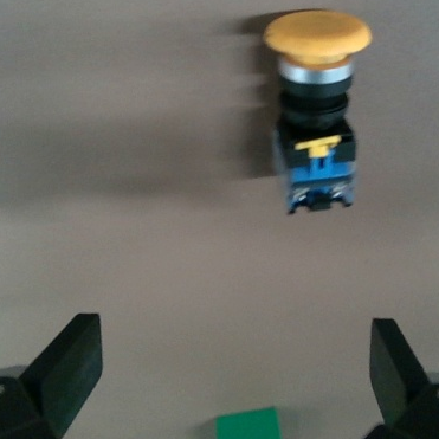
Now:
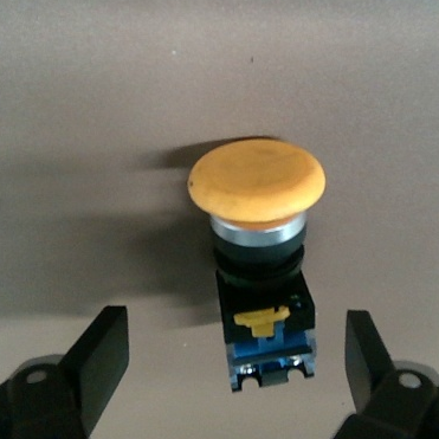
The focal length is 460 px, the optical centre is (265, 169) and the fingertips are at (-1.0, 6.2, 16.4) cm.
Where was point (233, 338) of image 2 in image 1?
[293, 165]
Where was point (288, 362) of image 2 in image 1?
[332, 194]
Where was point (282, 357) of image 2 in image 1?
[328, 186]
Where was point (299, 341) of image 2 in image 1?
[343, 172]
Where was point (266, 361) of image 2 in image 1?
[316, 188]
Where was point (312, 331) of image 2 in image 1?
[353, 164]
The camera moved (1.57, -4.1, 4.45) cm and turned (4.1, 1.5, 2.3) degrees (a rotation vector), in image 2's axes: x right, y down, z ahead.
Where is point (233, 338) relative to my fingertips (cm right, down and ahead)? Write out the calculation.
In image 1: (293, 165)
Lens distortion: small
Corrected for the turn = (293, 165) rotated by (-4.1, -1.5, -2.3) degrees = (281, 197)
Shift in y = 197 - 338 = -141 px
Pixels from centre = 197 - 169 = 28 px
Depth = (focal length * move down - pixels from centre * move ahead) / shift = (460 * (-4.1) - 28 * 4.45) / (-141) = (-1886 - 124.6) / (-141) = -2010.6 / (-141) = 14.3 cm
Right of the camera = (x - centre x) * depth / focal length = (233 - 265) * 14.3 / 460 = -1.0 cm
Down from the camera = (y - centre y) * depth / focal length = (338 - 169) * 14.3 / 460 = 5.3 cm
From the fingertips = (right, down, depth) - fingertips = (-1.0, 5.3, 14.3) - (-1.0, 6.2, 16.4) = (0.0, -0.9, -2.1) cm
Would the fingertips close on that exact spot? maybe
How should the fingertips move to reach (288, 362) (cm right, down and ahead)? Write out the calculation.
In image 1: (332, 194)
Lens distortion: small
Corrected for the turn = (332, 194) rotated by (-4.1, -1.5, -2.3) degrees = (322, 225)
Shift in y = 225 - 362 = -137 px
Pixels from centre = 225 - 169 = 56 px
Depth = (focal length * move down - pixels from centre * move ahead) / shift = (460 * (-4.1) - 56 * 4.45) / (-137) = (-1886 - 249.2) / (-137) = -2135.2 / (-137) = 15.6 cm
Right of the camera = (x - centre x) * depth / focal length = (288 - 265) * 15.6 / 460 = 0.8 cm
Down from the camera = (y - centre y) * depth / focal length = (362 - 169) * 15.6 / 460 = 6.5 cm
From the fingertips = (right, down, depth) - fingertips = (0.8, 6.5, 15.6) - (-1.0, 6.2, 16.4) = (1.8, 0.3, -0.8) cm
Would the fingertips close on that exact spot? yes
